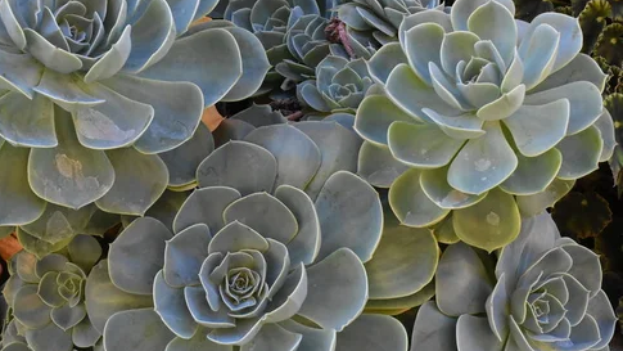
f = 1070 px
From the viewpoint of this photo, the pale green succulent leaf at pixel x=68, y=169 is 0.68 m away.
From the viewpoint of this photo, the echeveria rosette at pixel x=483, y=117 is 0.68 m away.
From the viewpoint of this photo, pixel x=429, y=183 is 0.68 m away.
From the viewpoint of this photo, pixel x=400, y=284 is 0.69 m away.
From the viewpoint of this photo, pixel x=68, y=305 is 0.78 m away.
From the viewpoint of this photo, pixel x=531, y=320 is 0.71 m away.
